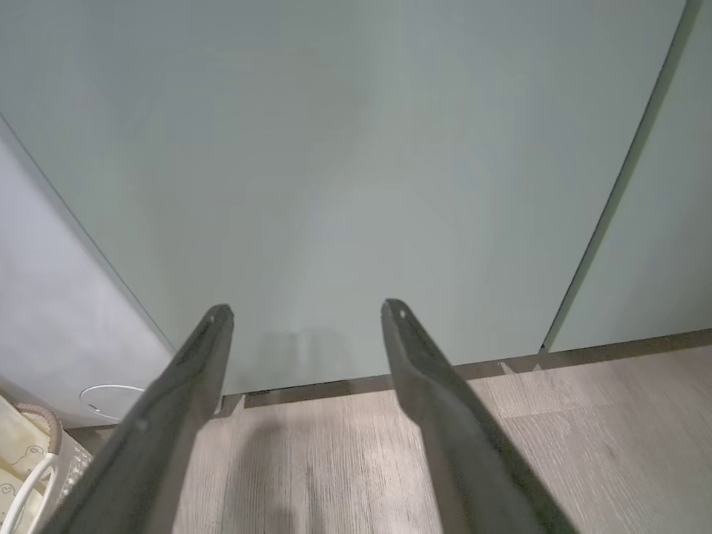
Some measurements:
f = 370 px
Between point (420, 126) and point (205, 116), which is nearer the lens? point (205, 116)
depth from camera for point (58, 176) approx. 217 millimeters
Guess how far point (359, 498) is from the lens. approx. 439 millimeters
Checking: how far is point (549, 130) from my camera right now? approx. 264 millimeters
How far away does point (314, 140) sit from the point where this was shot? approx. 236 millimeters
